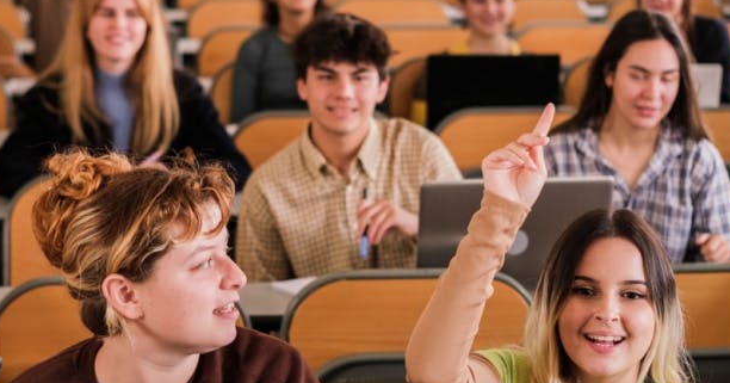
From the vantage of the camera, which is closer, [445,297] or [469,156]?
[445,297]

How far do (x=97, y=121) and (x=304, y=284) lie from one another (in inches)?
50.9

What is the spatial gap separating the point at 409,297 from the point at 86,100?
5.46 ft

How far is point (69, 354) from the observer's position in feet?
7.39

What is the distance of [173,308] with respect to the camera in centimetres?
218

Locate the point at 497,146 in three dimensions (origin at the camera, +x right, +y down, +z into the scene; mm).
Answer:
(388, -132, 5053)

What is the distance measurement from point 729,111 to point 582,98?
1.09m

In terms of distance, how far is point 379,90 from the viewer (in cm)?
410

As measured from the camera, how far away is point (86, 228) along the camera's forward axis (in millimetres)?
2212

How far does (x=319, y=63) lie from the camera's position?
4023 mm

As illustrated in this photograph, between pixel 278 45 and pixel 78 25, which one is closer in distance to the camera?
pixel 78 25

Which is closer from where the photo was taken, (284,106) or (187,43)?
(284,106)

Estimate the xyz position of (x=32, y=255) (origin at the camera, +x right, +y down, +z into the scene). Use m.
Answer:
(-0.79, 0.15, 4.08)

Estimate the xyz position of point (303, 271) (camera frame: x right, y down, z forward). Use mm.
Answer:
(-145, 189, 4062)

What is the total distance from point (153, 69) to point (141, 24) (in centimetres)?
13

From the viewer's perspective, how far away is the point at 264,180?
4038 millimetres

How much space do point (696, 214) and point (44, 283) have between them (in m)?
1.59

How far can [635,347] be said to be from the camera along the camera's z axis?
8.15 feet

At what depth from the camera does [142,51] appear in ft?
15.7

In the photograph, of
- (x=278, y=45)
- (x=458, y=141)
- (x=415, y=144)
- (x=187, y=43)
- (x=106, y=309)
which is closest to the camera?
(x=106, y=309)

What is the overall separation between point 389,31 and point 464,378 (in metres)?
4.32

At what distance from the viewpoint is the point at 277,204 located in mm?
4018

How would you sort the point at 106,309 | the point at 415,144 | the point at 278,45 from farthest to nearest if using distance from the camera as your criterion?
the point at 278,45 → the point at 415,144 → the point at 106,309
